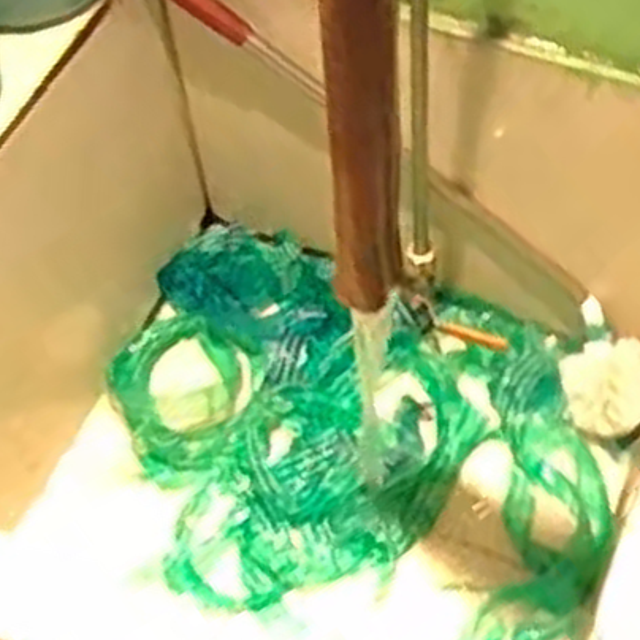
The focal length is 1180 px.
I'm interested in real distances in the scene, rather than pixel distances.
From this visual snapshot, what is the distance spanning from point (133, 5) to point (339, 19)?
0.44 metres

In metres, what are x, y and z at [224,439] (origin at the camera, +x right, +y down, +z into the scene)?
(-0.090, 0.112, 1.119)

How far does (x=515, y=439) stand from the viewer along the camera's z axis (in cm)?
111.2

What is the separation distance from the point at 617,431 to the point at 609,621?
0.45 metres

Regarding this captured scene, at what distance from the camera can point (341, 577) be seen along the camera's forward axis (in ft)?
3.46

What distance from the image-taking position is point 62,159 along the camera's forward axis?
3.372ft

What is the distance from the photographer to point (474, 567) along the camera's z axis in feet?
3.48

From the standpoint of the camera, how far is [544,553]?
1.03 metres

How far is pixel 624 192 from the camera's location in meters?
1.29

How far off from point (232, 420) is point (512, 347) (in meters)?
0.28

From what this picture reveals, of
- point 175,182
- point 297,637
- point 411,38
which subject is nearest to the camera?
point 411,38

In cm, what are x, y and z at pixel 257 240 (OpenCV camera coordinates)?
(-6.4, -8.3, 122.5)

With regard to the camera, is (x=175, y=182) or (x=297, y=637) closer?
(x=297, y=637)

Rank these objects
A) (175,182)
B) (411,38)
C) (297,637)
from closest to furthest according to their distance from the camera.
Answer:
(411,38) → (297,637) → (175,182)

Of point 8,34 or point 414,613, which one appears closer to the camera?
point 8,34

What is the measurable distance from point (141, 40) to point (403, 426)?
0.42 meters

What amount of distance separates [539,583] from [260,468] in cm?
27.3

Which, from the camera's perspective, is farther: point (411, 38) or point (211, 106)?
point (211, 106)

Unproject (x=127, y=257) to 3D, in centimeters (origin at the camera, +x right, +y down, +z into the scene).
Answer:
(-18.5, -6.0, 114.6)

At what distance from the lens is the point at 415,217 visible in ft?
3.32

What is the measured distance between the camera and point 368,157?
0.68 meters

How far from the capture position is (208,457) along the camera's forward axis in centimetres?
111.9

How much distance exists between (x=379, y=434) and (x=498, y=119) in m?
0.39
